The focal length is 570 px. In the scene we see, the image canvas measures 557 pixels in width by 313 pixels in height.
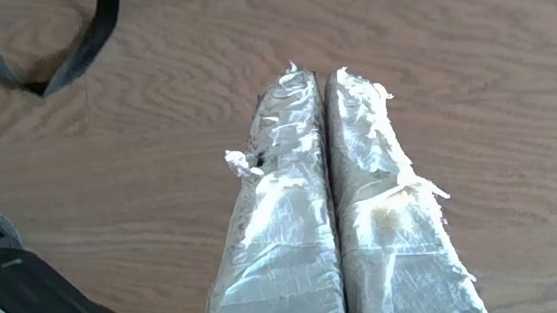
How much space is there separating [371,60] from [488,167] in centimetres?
16.0

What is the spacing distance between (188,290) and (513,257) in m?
0.333

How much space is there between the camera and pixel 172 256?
0.597 metres

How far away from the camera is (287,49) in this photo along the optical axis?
57.6cm

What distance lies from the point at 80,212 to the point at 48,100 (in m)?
0.123

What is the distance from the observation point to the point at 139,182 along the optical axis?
1.948ft

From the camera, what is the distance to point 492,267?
0.579m

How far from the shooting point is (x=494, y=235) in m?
0.577

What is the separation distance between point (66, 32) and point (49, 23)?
0.021 m

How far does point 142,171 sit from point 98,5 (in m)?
0.175

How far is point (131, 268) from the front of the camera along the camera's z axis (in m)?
0.600

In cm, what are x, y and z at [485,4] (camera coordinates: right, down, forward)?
(20.6, -15.2, 56.1)

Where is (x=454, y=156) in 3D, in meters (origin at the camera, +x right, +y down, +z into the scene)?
(0.175, 0.000, 0.573)

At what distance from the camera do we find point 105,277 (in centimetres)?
60.3

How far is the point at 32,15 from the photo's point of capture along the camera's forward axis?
0.588m

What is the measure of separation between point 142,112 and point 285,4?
0.185m

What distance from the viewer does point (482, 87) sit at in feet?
1.859

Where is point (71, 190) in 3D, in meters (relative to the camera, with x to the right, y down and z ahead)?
(-0.220, 0.035, 0.598)
